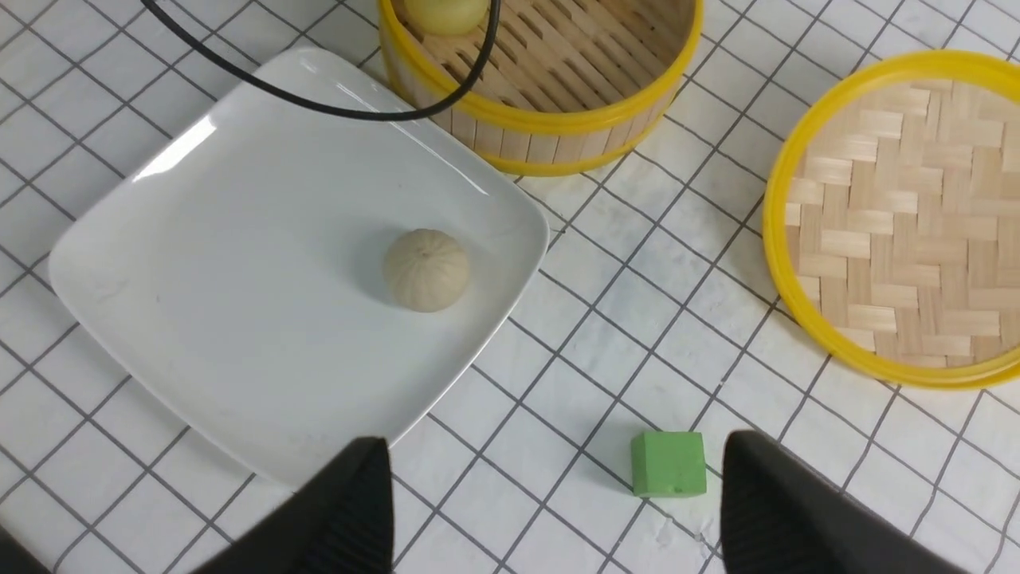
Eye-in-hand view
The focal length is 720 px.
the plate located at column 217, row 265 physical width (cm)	24
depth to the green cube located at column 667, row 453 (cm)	41
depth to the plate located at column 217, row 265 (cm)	46
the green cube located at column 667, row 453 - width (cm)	4
